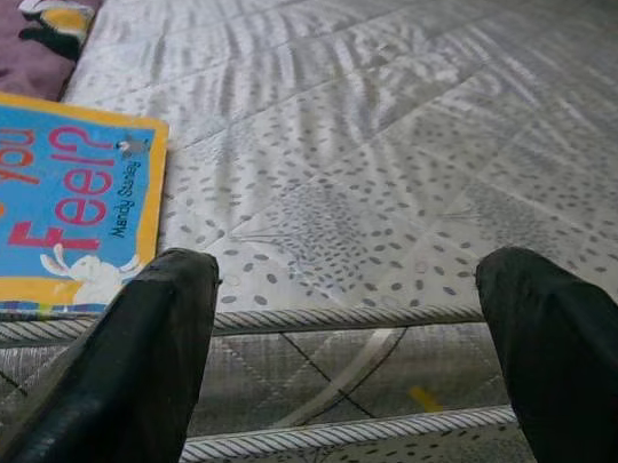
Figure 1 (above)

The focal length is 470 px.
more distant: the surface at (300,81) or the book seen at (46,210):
the surface at (300,81)
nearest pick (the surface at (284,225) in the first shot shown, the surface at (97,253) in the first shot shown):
the surface at (97,253) in the first shot shown
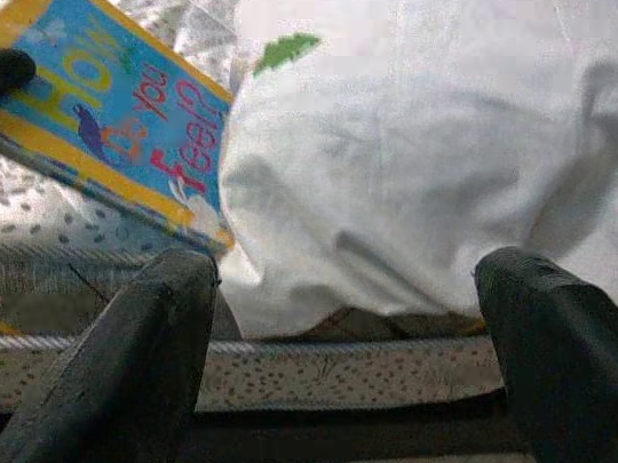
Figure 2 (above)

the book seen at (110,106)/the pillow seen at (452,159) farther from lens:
the book
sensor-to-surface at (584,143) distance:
10.0 inches
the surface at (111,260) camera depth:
12.2 inches
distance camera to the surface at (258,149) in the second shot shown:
11.0 inches
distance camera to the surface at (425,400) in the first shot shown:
11.1 inches
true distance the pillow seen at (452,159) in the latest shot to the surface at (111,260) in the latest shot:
8.8 inches
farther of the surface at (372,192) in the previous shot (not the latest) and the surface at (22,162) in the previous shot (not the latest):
the surface at (372,192) in the previous shot (not the latest)
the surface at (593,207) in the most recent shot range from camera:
10.8 inches
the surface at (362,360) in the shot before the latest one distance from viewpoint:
10.3 inches
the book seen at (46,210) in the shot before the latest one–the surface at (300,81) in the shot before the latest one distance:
11.7 inches
